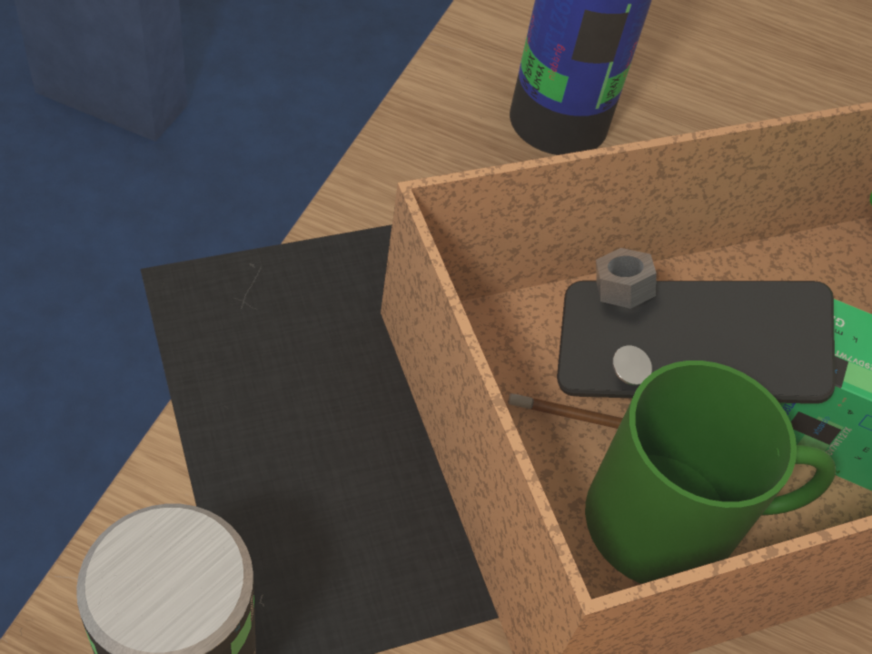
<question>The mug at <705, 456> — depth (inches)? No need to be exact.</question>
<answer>25</answer>
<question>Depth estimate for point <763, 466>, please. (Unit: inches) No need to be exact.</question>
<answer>23</answer>
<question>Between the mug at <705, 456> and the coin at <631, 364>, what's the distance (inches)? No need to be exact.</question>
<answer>3</answer>
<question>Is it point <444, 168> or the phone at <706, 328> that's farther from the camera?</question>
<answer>point <444, 168></answer>
